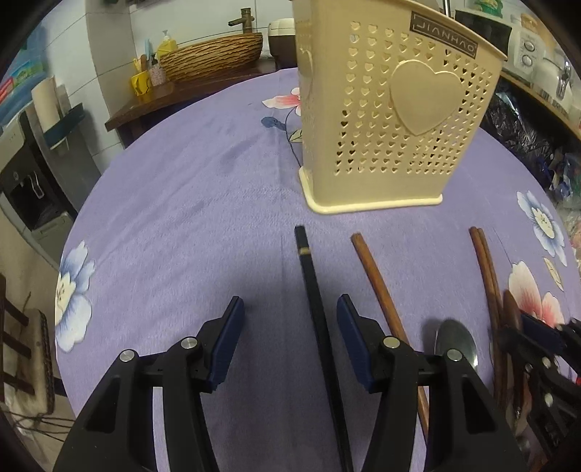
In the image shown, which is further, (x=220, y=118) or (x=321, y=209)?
(x=220, y=118)

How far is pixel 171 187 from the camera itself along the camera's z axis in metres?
0.189

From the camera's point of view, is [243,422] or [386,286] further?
[386,286]

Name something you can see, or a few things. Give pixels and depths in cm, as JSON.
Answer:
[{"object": "black chopstick", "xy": [312, 291], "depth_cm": 13.0}, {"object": "cream utensil holder", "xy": [392, 120], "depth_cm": 10.4}, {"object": "purple cloth", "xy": [182, 200], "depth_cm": 17.8}]

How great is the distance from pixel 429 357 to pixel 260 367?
0.082 metres

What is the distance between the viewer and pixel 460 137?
11.3cm

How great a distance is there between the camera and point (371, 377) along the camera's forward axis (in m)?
0.062

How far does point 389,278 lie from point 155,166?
0.263 meters

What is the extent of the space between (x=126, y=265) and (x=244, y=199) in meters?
0.112

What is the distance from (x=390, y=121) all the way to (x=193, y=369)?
5.92 inches

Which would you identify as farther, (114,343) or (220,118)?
(220,118)

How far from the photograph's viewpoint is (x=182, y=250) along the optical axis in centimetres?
14.8

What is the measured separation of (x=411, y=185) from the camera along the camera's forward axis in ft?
0.504

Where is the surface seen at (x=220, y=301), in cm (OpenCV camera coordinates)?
(-4.2, 3.5, 12.6)

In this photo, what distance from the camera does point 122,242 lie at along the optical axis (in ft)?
0.500

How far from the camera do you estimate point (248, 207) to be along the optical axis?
0.556 ft

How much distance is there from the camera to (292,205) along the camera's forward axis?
170mm

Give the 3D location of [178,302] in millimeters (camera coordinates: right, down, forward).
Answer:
(-72, 37, 125)
